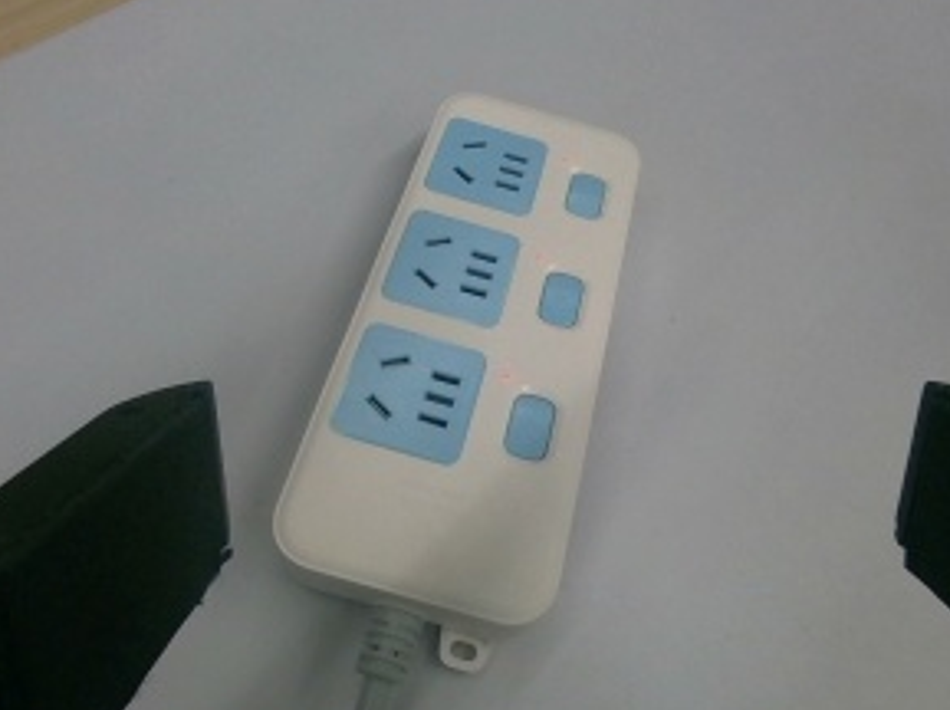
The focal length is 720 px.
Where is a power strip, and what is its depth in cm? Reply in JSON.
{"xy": [425, 504], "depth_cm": 17.7}
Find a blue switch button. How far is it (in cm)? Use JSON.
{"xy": [534, 412], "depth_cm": 19.3}
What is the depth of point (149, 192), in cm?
24.1
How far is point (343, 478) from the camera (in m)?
0.176
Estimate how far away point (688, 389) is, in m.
0.237
